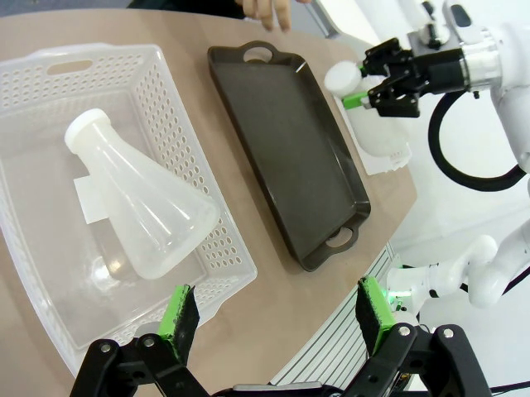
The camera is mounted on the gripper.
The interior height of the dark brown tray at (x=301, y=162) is 2.4 centimeters.
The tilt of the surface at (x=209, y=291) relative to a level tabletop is 86 deg.
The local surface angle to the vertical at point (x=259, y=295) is 90 deg.
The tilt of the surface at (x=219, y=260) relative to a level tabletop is 83 deg.
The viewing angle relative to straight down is 46 deg.
